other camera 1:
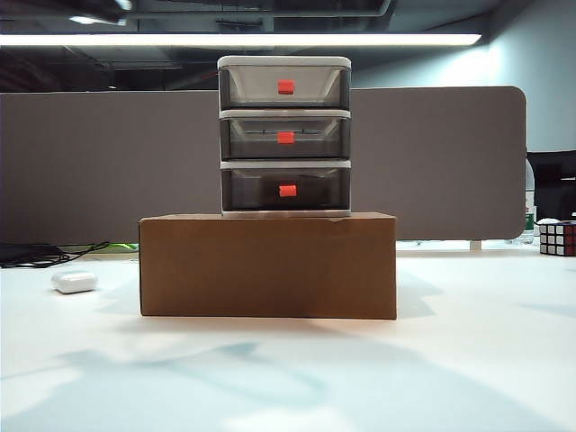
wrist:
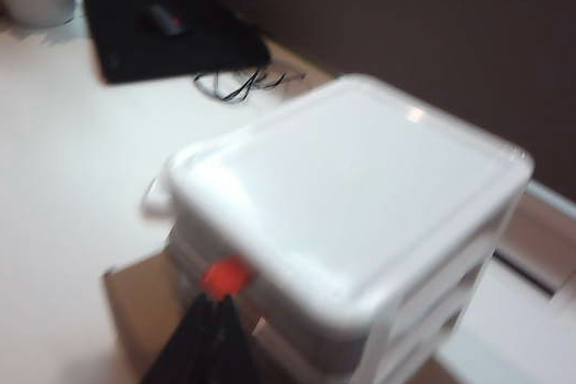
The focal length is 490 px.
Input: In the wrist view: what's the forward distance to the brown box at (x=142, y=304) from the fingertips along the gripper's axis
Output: 7.0 inches
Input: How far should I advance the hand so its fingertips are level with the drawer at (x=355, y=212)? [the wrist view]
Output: 4.7 inches
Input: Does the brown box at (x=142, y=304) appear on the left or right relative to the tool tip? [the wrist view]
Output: left
